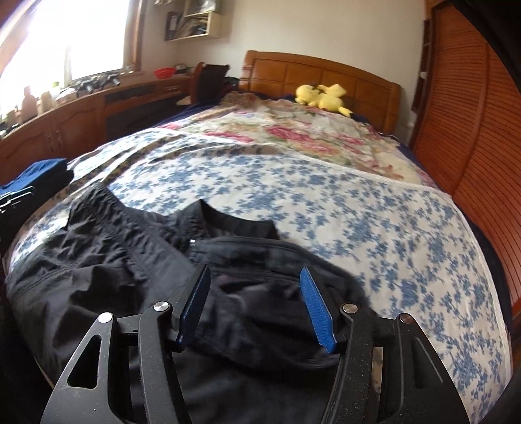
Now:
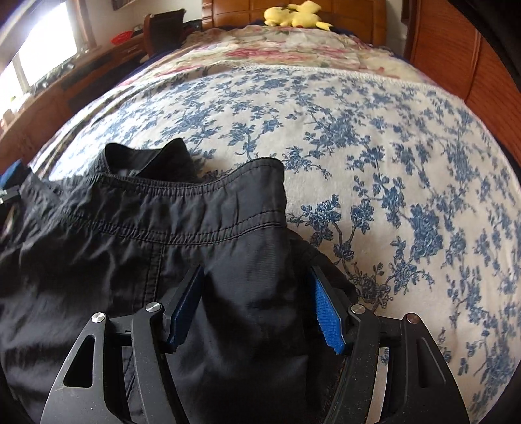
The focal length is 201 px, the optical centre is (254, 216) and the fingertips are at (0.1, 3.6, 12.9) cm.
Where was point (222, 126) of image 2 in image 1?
[288, 213]
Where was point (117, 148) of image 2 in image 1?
[206, 206]
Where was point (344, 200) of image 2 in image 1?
[366, 275]
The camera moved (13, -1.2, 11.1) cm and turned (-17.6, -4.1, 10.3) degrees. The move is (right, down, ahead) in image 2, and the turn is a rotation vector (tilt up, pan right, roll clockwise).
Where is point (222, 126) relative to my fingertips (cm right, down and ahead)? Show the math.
In image 1: (288, 213)
Lens distortion: small
Corrected for the turn = (288, 213) rotated by (17.6, 4.1, -10.3) degrees = (299, 141)
Shift in x = 299 - 222 = 77 px
Pixels from centre = 299 - 254 = 45 px
Depth = (focal length × move right - pixels from centre × move ahead) / shift = (201 × 13 - 45 × 11.1) / 77 = (2613 - 499.5) / 77 = 2113.5 / 77 = 27.4 cm
Right of the camera ≈ -4.8 cm
Down from the camera ≈ -13.2 cm
Offset = (right, down, depth) - fingertips = (-4.8, -13.2, 27.4) - (0.1, 3.6, 12.9) = (-4.9, -16.8, 14.5) cm
If I closed now, would that point be between the fingertips? no
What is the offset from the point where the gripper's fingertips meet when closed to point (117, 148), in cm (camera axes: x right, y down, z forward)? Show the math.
In image 1: (206, 206)
Lens distortion: too large to triangulate
Depth by eye ≈ 23.1 cm
Right of the camera ≈ -20.1 cm
Down from the camera ≈ -9.9 cm
Offset = (right, down, depth) - fingertips = (-20.1, -9.9, 23.1) - (0.1, 3.6, 12.9) = (-20.2, -13.5, 10.2) cm
If I closed now, would that point be between the fingertips? no
